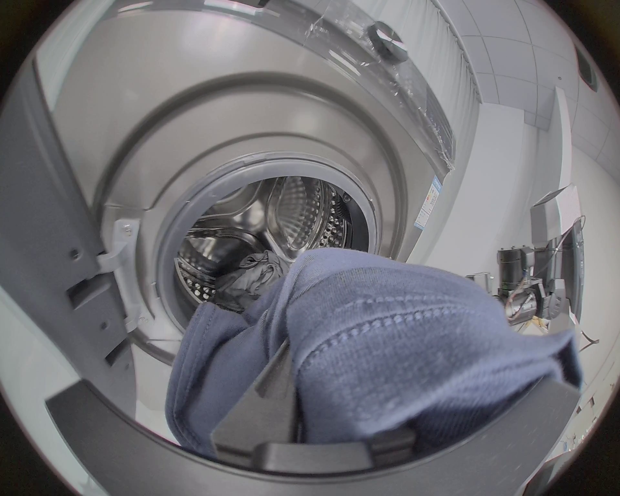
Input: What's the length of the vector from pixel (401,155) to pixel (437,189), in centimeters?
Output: 16.9 centimeters
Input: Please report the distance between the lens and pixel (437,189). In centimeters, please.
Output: 28.9 centimeters
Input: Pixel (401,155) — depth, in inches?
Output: 7.8 inches
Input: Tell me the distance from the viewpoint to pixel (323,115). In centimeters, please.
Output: 13.6 centimeters
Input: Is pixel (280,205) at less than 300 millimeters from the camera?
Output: nope
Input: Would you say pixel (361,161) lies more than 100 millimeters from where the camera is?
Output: yep
